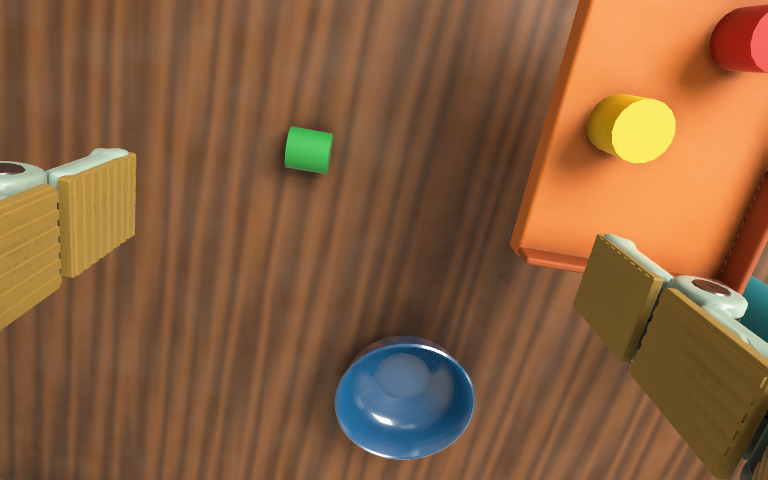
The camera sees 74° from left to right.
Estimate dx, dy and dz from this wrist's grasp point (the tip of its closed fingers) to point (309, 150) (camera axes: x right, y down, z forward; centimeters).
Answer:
(-5.3, -6.9, 20.8)

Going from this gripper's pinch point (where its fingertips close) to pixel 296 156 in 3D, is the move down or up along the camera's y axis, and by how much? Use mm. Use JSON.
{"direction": "up", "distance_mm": 64}

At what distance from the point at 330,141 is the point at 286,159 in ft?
0.125

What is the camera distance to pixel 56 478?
0.562 m

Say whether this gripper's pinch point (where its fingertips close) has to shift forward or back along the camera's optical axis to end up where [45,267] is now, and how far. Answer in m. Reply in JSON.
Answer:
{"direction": "back", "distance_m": 0.057}

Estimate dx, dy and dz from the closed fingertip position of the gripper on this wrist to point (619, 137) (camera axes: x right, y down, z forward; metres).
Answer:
(0.132, -0.052, 0.074)

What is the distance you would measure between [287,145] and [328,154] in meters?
0.033

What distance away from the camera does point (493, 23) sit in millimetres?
410

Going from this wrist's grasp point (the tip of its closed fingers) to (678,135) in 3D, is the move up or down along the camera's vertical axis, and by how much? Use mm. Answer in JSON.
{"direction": "up", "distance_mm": 60}

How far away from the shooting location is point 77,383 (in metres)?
0.520

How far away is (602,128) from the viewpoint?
0.284 meters

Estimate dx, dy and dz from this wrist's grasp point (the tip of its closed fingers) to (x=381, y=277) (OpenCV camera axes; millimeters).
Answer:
(4, 38, 285)

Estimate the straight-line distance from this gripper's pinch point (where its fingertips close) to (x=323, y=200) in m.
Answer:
0.264

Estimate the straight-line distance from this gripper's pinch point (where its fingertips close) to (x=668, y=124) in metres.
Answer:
0.182

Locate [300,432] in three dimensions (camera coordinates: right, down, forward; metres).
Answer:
(-0.089, 0.205, 0.546)

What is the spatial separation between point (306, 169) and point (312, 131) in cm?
3.1

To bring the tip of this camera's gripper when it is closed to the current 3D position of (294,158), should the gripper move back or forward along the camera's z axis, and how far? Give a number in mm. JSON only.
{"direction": "forward", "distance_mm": 211}

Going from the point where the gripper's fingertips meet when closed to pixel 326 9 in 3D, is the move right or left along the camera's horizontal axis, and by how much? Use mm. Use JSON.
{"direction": "left", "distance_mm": 39}

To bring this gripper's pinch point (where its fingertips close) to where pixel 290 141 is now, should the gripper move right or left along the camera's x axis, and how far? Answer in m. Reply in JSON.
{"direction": "left", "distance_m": 0.068}

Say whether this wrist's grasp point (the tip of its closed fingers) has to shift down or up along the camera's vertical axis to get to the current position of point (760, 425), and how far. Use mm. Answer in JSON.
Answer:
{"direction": "down", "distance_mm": 49}
